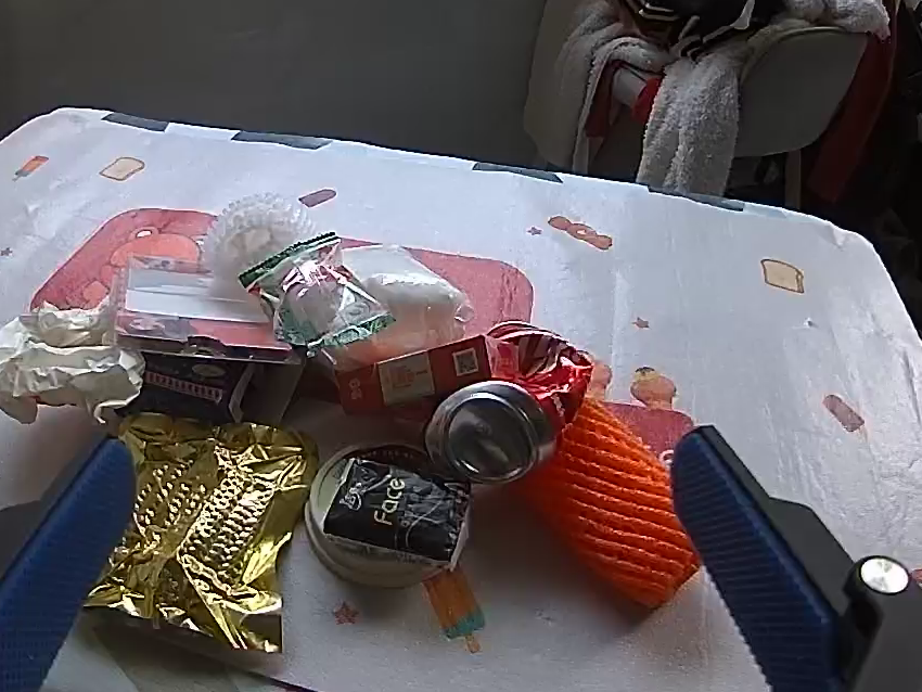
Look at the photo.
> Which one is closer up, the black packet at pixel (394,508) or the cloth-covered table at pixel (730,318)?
black packet
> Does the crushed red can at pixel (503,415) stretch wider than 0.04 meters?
yes
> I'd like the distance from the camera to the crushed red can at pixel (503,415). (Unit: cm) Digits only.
31.1
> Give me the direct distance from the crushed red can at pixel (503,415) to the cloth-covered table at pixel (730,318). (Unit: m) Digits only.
0.262
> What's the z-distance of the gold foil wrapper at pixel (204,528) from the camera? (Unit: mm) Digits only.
297
